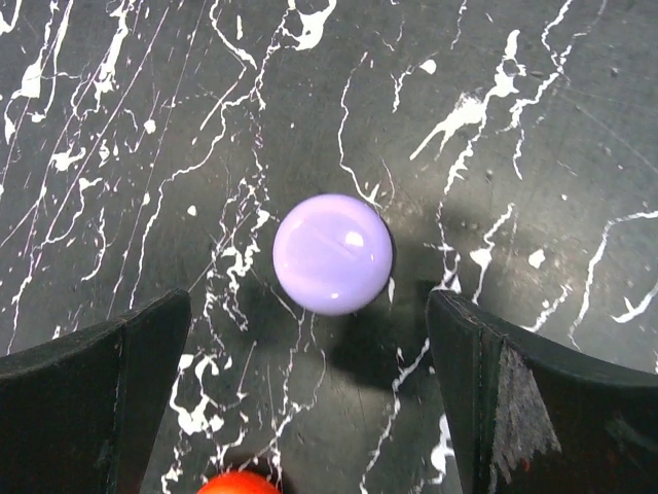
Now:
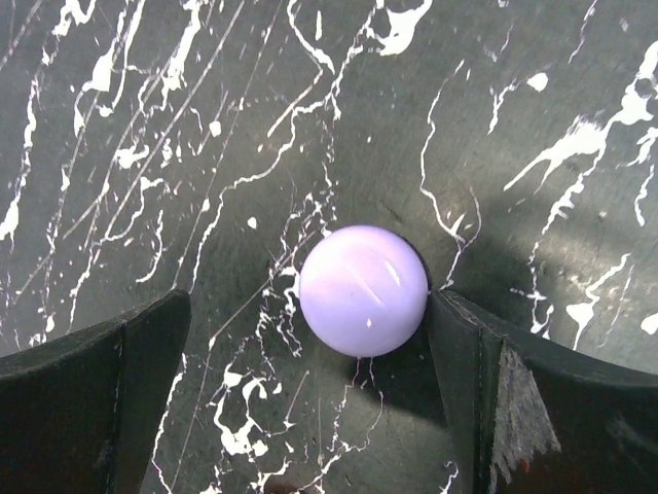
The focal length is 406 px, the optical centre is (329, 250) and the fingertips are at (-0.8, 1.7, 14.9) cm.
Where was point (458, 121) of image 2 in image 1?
[366, 104]
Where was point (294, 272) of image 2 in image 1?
[235, 252]
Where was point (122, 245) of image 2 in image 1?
[64, 246]
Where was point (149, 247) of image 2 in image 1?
[92, 245]
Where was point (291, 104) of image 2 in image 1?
[220, 99]
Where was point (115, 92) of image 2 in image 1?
[46, 98]
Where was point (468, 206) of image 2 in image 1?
[382, 176]
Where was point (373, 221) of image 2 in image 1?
[302, 198]
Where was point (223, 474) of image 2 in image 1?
[183, 455]
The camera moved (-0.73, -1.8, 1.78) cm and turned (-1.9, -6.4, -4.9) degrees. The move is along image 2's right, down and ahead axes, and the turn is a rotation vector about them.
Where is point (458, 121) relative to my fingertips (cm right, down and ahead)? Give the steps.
Same point in image 1: (366, 104)
Lens distortion: small
Without the rotation = (366, 104) rotated by (1.9, 6.4, 4.9) degrees = (427, 92)
Disparity in x = 427 - 458 = -31 px
Pixels from centre = 427 - 329 = 98 px
Depth = (focal length × move right - pixels from centre × move ahead) / disparity = (406 × (-0.73) - 98 × 1.78) / (-31) = (-296.38 - 174.44) / (-31) = -470.82 / (-31) = 15.2 cm
Right of the camera = (x - centre x) × depth / focal length = (458 - 329) × 15.2 / 406 = 4.8 cm
Down from the camera = (y - centre y) × depth / focal length = (121 - 250) × 15.2 / 406 = -4.8 cm
Offset = (right, down, depth) - fingertips = (4.8, -4.8, 15.2) - (-0.8, 1.7, 14.9) = (5.6, -6.5, 0.3) cm
Would the fingertips close on that exact spot? no
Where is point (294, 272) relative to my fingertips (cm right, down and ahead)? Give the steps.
Same point in image 1: (235, 252)
Lens distortion: small
Without the rotation = (235, 252) rotated by (1.9, 6.4, 4.9) degrees = (282, 233)
Disparity in y = 233 - 272 = -39 px
Pixels from centre = 233 - 250 = -17 px
Depth = (focal length × move down - pixels from centre × move ahead) / disparity = (406 × (-1.8) - (-17) × 1.78) / (-39) = (-730.8 - (-30.26)) / (-39) = -700.54 / (-39) = 18.0 cm
Right of the camera = (x - centre x) × depth / focal length = (294 - 329) × 18.0 / 406 = -1.6 cm
Down from the camera = (y - centre y) × depth / focal length = (272 - 250) × 18.0 / 406 = 1.0 cm
Offset = (right, down, depth) - fingertips = (-1.6, 1.0, 18.0) - (-0.8, 1.7, 14.9) = (-0.8, -0.7, 3.1) cm
Would the fingertips close on that exact spot? no
